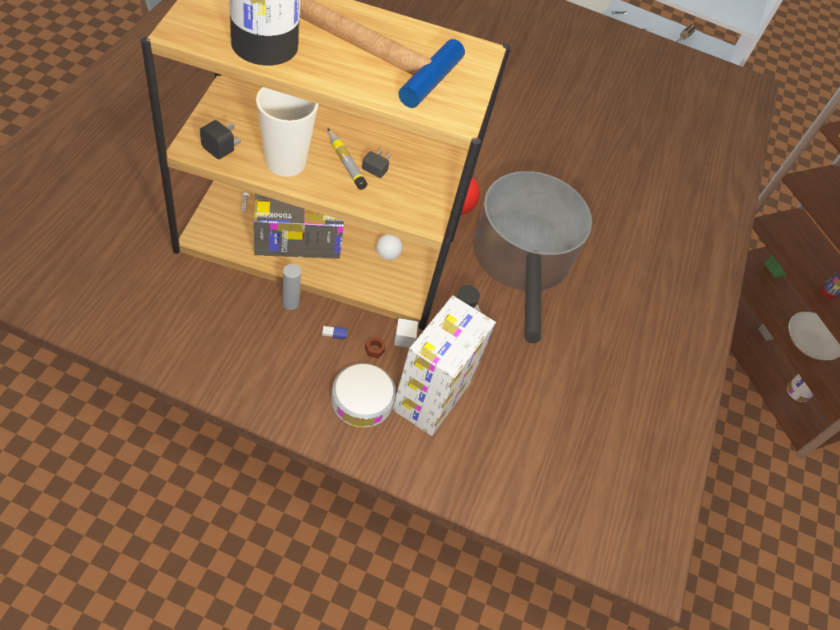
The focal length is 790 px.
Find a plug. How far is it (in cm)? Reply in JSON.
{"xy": [376, 163], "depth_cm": 105.3}
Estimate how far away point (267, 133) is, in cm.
98.1
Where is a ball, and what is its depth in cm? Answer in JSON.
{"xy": [389, 247], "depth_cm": 119.0}
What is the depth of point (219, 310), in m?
1.141
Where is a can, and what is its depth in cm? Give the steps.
Position in the image: (362, 394)
Opposite edges: (331, 395), (394, 395)
Span in the image = 394 − 331 = 63 px
True span ≈ 8.4 cm
Distance from the camera = focal length × true span / span in the image = 790 × 8.4 / 63 = 105.3 cm
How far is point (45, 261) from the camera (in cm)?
114.1
